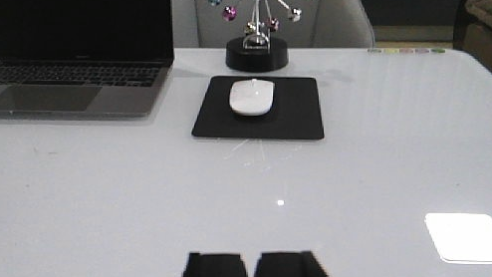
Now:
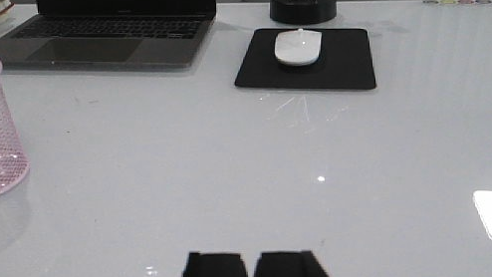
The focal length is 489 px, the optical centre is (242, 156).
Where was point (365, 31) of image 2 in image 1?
[314, 80]
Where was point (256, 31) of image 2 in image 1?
[212, 78]
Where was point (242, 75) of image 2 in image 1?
[199, 124]
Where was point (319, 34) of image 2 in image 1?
[271, 84]
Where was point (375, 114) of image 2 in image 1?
[324, 163]
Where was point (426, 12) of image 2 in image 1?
[370, 61]
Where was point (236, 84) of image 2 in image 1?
[194, 133]
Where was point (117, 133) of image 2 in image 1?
[77, 185]
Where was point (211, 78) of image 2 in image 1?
[169, 127]
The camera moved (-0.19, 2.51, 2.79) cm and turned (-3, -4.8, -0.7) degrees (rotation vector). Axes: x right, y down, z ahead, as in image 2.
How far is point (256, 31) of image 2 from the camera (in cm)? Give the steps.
Match in image 1: (212, 78)
Lens distortion: small
Corrected for the turn = (212, 78) rotated by (3, 4.8, 0.7) degrees = (254, 52)
Parallax in y = 52 - 31 = 21 px
Pixels from centre = 52 - 156 = -104 px
Depth = (focal length × move down - pixels from centre × move ahead) / parallax = (489 × 2.51 - (-104) × 2.79) / 21 = (1227.39 - (-290.16)) / 21 = 1517.55 / 21 = 72.3 cm
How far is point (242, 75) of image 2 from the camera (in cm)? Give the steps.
Match in image 1: (199, 124)
Lens distortion: small
Corrected for the turn = (199, 124) rotated by (3, 4.8, 0.7) degrees = (241, 98)
Parallax in y = 98 - 75 = 23 px
Pixels from centre = 98 - 156 = -58 px
Depth = (focal length × move down - pixels from centre × move ahead) / parallax = (489 × 2.51 - (-58) × 2.79) / 23 = (1227.39 - (-161.82)) / 23 = 1389.21 / 23 = 60.4 cm
